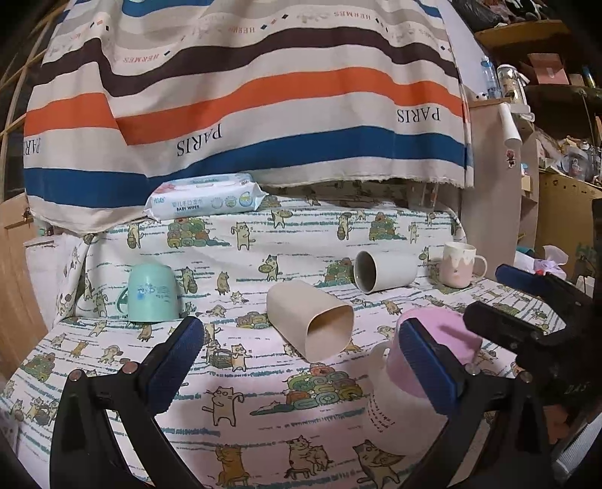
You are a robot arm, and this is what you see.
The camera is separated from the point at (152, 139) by 34 centimetres.
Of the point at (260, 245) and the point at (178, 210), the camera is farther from the point at (260, 245).
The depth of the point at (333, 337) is 28 centimetres.
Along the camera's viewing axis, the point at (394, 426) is 12 centimetres out.
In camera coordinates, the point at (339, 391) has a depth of 20 centimetres.
